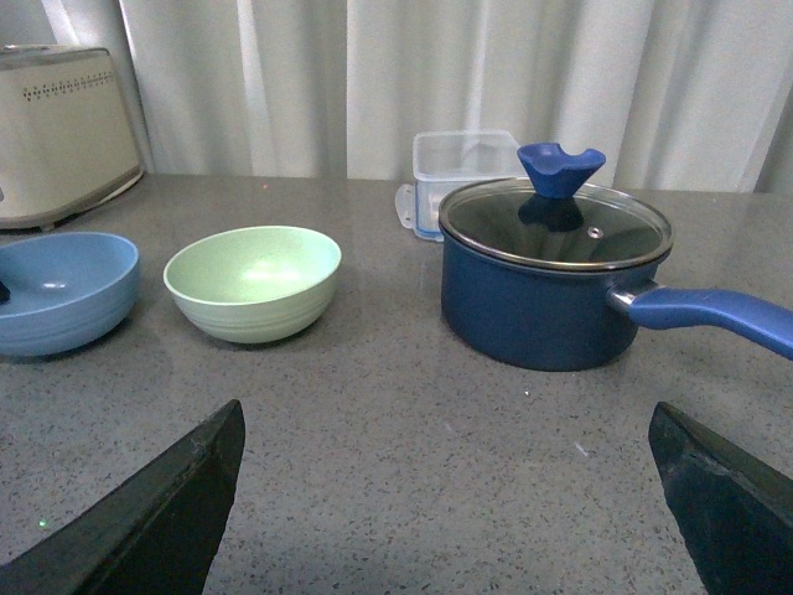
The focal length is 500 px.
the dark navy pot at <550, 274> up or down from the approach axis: down
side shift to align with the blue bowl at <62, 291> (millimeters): left 298
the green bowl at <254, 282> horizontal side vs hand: left
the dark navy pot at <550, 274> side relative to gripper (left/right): right
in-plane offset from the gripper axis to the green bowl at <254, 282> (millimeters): left 132 / down 128
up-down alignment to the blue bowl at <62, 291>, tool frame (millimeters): down 133
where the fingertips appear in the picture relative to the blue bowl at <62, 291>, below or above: below
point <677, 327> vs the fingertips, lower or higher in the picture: higher
